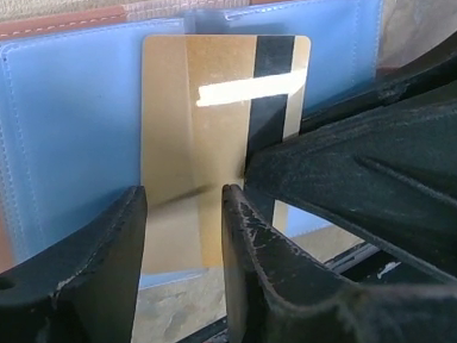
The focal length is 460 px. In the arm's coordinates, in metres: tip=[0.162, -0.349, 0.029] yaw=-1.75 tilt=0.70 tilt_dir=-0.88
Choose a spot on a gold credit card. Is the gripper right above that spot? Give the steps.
Gold credit card: at (221, 95)
Spot straight below the gripper: (174, 187)
Gap right in the image ≈ 0.015 m
Gap up in the image ≈ 0.030 m
Image right, in the arm's axes = (cos(yaw), sin(yaw)) = (cos(-1.75), sin(-1.75)) = (-0.178, -0.984)
Image up, in the arm's axes = (-sin(yaw), cos(yaw)) = (0.984, -0.178)
Move = gap right × image right + gap up × image up = 0.015 × (-0.178, -0.984) + 0.030 × (0.984, -0.178) = (0.027, -0.020) m
New position = tip + move = (0.162, -0.349) + (0.027, -0.020) = (0.189, -0.369) m
Distance to move = √(0.027² + (-0.020)²) = 0.034 m
Lined up (within 0.02 m)? 0.034 ≥ 0.02, so no
